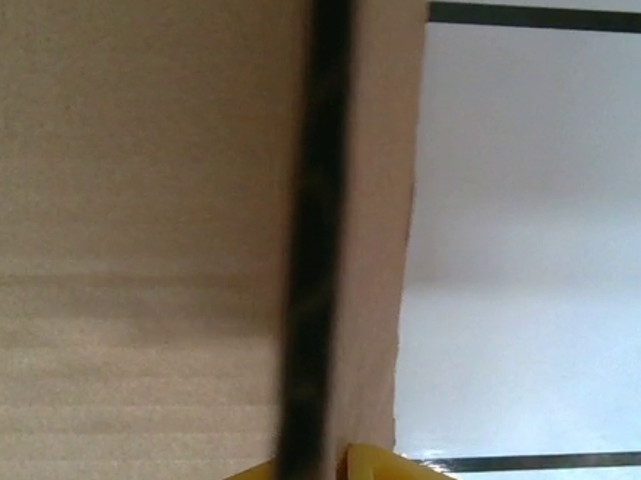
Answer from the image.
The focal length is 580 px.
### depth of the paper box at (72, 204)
0.11 m

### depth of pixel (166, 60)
0.11 m

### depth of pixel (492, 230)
0.12 m

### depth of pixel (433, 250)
0.12 m

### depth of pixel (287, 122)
0.12 m

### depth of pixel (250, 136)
0.12 m

